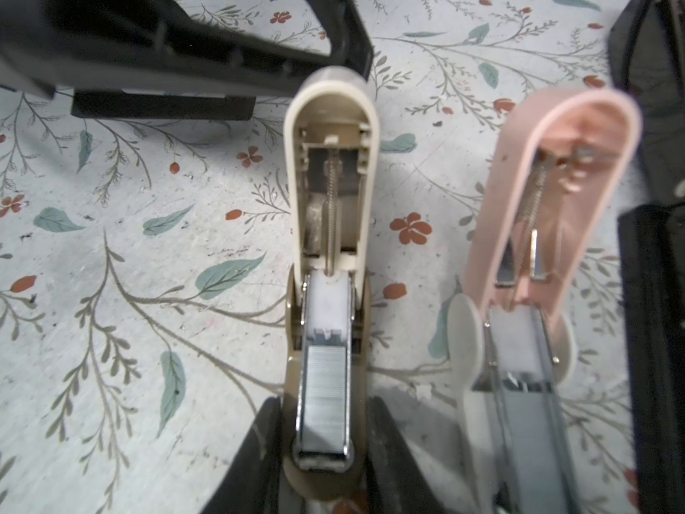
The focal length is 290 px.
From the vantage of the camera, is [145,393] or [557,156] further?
[145,393]

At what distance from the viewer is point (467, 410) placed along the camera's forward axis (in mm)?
93

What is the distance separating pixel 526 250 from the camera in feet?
0.28

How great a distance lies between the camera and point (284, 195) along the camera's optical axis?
0.14 metres

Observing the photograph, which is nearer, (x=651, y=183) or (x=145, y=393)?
(x=145, y=393)

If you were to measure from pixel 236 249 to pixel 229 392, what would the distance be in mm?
56

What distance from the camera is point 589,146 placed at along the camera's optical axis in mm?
69

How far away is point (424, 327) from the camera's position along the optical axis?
113mm

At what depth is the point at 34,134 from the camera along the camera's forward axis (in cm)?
17.0

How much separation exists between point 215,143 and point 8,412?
14.0cm

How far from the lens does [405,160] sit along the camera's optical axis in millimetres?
149

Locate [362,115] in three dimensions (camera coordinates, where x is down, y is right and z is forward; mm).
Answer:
(-33, 5, 71)

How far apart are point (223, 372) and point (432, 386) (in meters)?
0.08

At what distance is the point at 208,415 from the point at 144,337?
42 millimetres

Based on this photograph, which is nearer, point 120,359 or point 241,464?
point 241,464

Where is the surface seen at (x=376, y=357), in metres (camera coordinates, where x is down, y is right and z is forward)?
(0.034, 0.012, 0.109)

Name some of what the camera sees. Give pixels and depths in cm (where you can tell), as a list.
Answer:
- staples [323, 401]: 8.1 cm
- pink stapler [520, 186]: 7.0 cm
- beige stapler [332, 89]

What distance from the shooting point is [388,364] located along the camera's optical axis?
10.8cm
